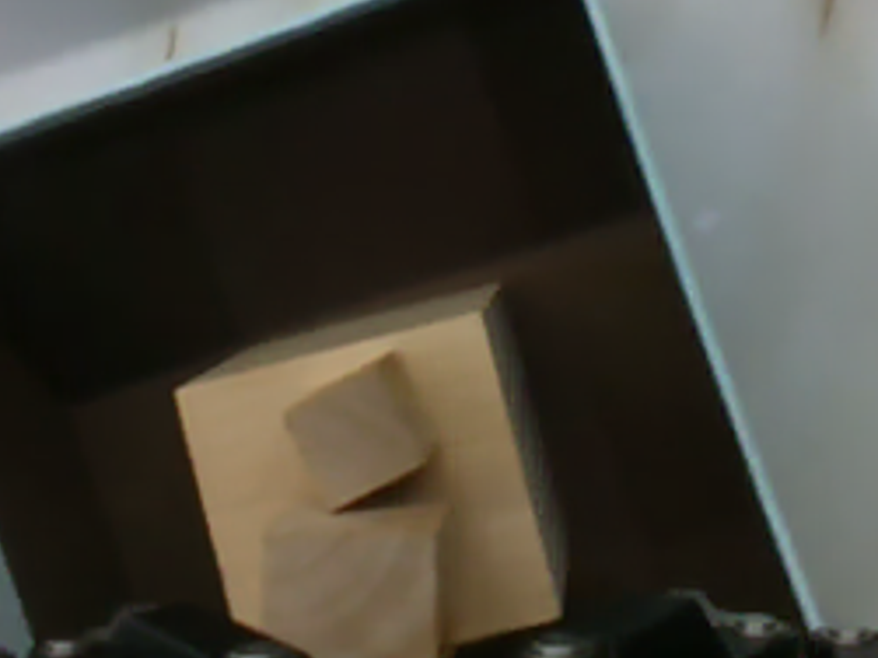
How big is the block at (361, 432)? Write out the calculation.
Actual span ≈ 2.3 cm
Edges: (302, 462), (418, 404)
Apparent span = √((418 − 302)² + (462 − 404)²) = 130 px
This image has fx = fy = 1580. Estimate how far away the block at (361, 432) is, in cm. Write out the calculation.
Distance = focal length × actual span / apparent span = 1580 × 2.3 / 130 = 28.0 cm
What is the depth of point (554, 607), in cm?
29.2
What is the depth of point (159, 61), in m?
0.354
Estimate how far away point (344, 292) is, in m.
0.350
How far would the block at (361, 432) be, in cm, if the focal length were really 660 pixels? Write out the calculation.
Distance = focal length × actual span / apparent span = 660 × 2.3 / 130 = 11.7 cm
